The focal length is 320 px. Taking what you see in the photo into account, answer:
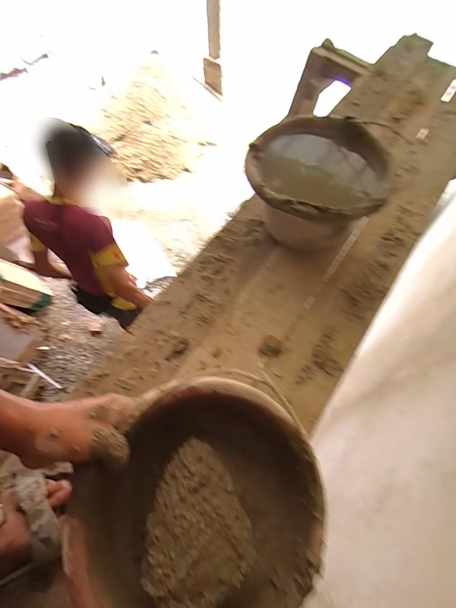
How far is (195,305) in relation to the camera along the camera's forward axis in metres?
0.601

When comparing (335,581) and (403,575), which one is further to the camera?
(335,581)

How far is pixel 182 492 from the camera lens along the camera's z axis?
0.312 m

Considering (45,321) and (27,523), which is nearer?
(27,523)

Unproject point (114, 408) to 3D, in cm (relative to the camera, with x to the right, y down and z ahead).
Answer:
(-11.3, 10.4, 31.9)

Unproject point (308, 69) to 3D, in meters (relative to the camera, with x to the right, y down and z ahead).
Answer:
(0.274, -0.798, 1.095)

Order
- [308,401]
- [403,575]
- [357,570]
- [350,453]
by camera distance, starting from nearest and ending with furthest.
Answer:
[308,401]
[403,575]
[357,570]
[350,453]

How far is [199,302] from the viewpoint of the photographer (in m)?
0.604

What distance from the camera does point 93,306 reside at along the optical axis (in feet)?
5.463

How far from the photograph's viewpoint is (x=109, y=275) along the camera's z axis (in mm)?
1367

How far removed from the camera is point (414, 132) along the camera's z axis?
81.8 cm

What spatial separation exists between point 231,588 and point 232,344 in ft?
1.048

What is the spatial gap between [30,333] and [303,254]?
8.008ft

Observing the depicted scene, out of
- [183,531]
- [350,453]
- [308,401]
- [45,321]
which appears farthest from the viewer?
[45,321]

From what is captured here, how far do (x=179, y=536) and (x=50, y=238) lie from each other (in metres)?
1.361

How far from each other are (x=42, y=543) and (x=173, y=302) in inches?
15.14

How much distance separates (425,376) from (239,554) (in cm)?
100.5

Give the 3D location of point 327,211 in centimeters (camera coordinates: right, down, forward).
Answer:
(15.0, -13.9, 48.4)

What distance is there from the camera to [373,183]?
0.547 m

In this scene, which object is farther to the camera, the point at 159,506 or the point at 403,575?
the point at 403,575

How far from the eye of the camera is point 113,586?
1.014 feet

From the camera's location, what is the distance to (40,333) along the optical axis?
2522 millimetres

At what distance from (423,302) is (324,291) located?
120.9 cm
